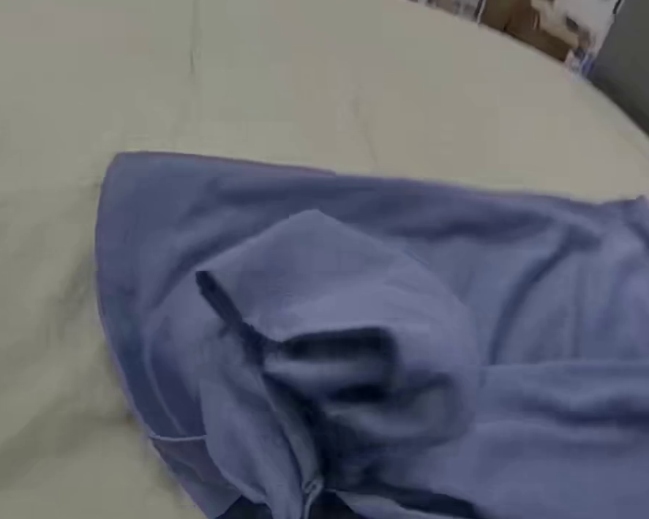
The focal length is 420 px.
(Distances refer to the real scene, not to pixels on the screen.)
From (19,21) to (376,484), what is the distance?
0.653 meters

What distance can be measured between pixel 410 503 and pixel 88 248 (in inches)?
7.64

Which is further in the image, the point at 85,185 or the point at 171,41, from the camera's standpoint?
the point at 171,41

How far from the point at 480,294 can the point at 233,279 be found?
137 mm

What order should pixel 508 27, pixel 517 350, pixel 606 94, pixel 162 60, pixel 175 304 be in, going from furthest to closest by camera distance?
pixel 508 27, pixel 606 94, pixel 162 60, pixel 517 350, pixel 175 304

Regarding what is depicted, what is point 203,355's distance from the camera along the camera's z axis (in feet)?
0.478

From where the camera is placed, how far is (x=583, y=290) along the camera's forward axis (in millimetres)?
259

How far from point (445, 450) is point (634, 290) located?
0.252 m

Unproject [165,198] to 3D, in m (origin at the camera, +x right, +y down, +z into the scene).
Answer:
(-0.081, -0.034, 0.205)

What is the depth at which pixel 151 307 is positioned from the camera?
0.549ft

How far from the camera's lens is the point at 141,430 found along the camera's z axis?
0.140 metres

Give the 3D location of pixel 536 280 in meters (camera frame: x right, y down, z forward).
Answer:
(0.135, 0.010, 0.245)

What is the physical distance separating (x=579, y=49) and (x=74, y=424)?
6.005 metres

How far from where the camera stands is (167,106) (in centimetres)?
30.2

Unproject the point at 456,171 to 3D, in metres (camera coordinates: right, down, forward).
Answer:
(0.112, -0.077, 0.344)

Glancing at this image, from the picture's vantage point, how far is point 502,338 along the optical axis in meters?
0.206

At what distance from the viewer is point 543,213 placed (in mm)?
301

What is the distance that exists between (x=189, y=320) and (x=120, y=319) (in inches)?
1.32

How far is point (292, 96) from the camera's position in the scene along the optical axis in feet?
1.172

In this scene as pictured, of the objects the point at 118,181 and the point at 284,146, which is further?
the point at 284,146

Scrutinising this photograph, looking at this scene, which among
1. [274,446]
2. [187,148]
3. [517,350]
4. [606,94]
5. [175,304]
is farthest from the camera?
[606,94]

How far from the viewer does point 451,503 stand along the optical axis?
5.76 inches

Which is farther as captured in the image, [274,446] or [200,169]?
[200,169]
